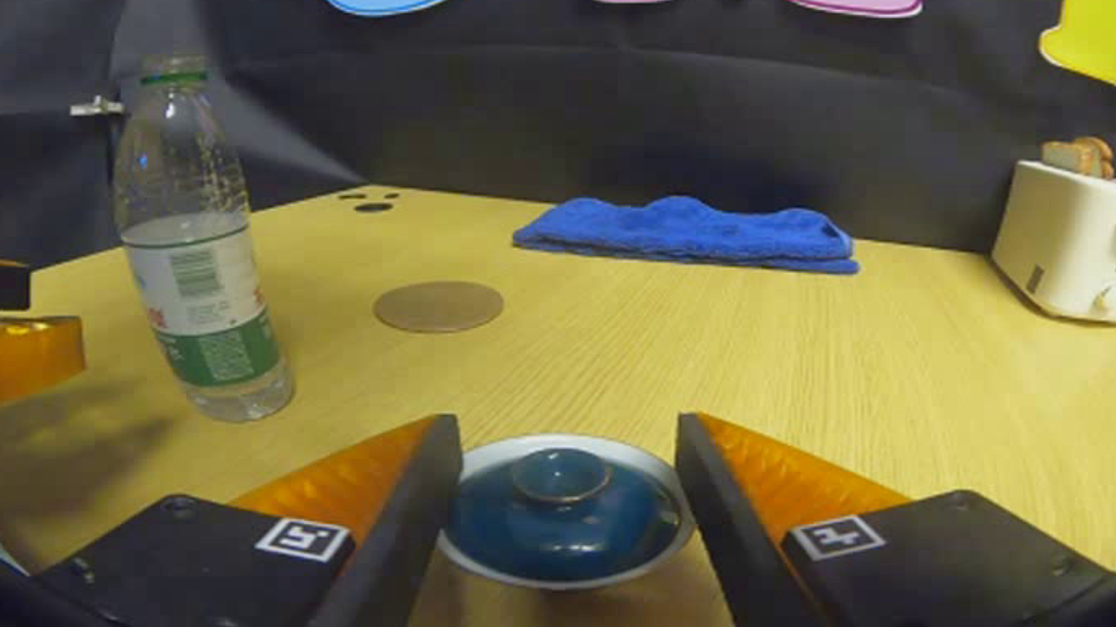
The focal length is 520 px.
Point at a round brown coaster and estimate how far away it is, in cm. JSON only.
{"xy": [438, 304], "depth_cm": 41.2}
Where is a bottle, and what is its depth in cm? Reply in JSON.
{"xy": [196, 265], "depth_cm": 20.2}
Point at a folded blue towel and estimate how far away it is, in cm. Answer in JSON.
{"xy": [688, 232], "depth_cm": 54.9}
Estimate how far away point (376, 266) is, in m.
0.490
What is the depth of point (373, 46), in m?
0.682
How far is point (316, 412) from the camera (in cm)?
26.0
